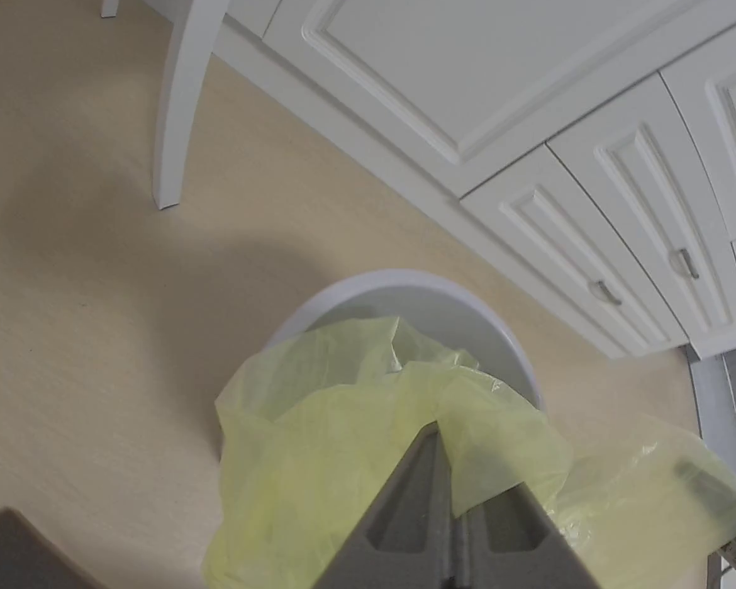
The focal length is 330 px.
pixel (335, 76) camera distance: 412 mm
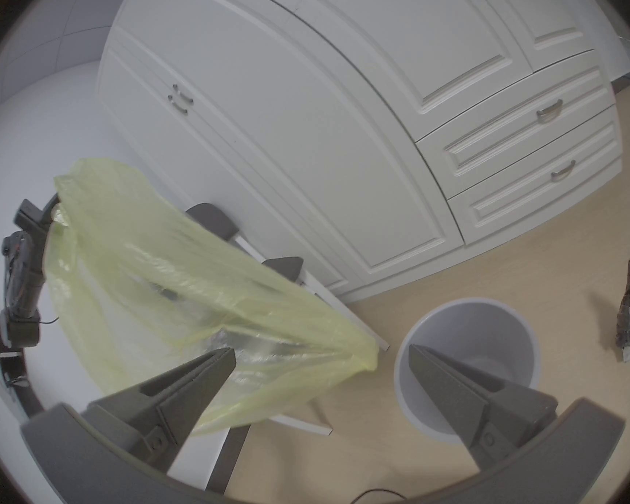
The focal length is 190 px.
pixel (370, 311) camera distance: 744 mm
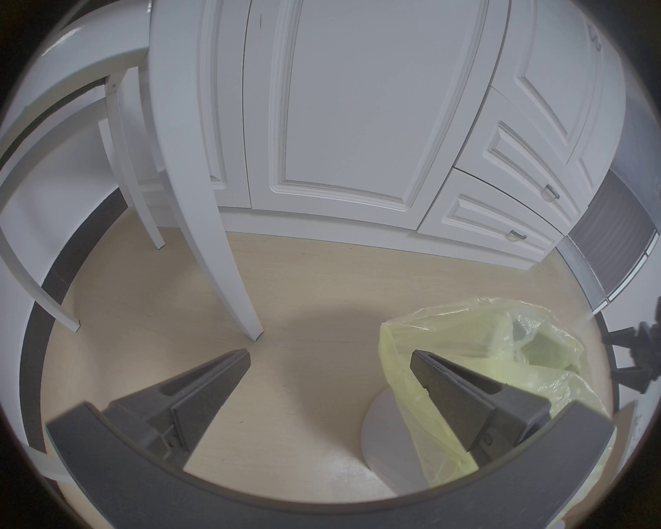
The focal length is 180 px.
pixel (262, 201) camera distance: 359 mm
